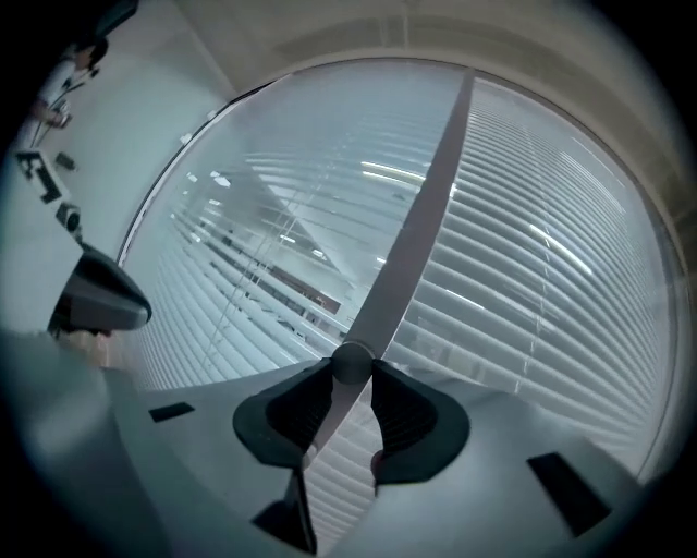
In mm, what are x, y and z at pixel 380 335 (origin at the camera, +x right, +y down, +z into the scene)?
(24, 46, 124)

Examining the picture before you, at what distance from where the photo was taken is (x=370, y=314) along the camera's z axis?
127mm

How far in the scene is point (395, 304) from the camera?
129 millimetres

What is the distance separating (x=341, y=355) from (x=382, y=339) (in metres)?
0.035

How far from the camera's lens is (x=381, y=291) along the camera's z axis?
132 mm

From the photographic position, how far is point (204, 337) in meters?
0.178

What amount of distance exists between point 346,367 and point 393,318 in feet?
0.172

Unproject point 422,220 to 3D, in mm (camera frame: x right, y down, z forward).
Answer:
(65, -51, 137)

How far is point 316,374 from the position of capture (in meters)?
0.089

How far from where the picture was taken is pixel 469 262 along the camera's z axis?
13.2 cm

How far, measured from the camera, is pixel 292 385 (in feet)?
0.226

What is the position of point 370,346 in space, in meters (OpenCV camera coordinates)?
(0.016, 0.053, 0.121)

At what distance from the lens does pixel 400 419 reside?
0.231 ft

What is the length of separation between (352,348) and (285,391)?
0.193ft

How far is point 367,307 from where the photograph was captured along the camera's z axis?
12.7 centimetres
